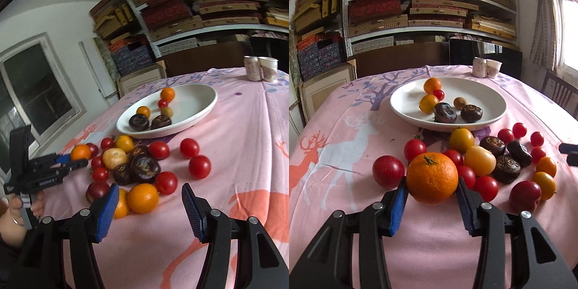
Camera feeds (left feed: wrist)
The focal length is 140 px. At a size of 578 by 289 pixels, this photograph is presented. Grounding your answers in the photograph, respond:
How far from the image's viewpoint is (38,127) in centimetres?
106.1

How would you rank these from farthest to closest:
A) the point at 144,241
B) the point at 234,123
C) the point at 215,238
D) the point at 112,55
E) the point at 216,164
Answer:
the point at 112,55
the point at 234,123
the point at 216,164
the point at 144,241
the point at 215,238

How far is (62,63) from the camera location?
3.541 feet

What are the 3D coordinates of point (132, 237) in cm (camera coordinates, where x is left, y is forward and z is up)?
(1.5, 12.8, -10.3)

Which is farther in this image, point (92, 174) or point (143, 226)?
point (92, 174)

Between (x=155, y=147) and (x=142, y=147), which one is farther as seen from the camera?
(x=142, y=147)

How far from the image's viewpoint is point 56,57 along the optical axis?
1034 millimetres

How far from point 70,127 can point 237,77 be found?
1.405 meters

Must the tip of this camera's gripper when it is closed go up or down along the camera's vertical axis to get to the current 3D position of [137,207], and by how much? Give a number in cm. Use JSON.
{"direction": "down", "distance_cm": 2.6}

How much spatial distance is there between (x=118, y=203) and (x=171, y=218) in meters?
0.063

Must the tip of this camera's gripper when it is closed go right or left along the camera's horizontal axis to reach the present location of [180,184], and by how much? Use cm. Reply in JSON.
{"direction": "right", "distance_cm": 3.9}

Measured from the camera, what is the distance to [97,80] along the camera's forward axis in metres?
1.440

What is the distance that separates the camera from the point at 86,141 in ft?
1.426

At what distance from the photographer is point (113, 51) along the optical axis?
1.460 m

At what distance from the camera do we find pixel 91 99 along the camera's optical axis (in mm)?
1431

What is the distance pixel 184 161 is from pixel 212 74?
52.0 centimetres

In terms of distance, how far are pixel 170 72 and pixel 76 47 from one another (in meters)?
1.134

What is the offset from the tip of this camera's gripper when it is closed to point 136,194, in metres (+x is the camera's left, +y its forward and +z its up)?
(0.017, 0.018, -0.011)

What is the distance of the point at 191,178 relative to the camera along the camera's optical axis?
0.167 meters

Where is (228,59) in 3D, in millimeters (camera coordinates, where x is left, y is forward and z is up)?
(-706, 851, 755)

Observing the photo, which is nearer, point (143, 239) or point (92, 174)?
point (143, 239)

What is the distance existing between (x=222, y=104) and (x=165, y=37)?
3.915 feet

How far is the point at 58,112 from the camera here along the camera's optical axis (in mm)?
1245

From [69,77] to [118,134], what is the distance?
130.8cm

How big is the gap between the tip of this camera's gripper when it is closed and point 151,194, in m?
0.021

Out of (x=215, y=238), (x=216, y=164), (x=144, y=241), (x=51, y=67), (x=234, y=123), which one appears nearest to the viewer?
(x=215, y=238)

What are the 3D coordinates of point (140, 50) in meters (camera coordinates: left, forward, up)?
(0.053, 1.300, 1.084)
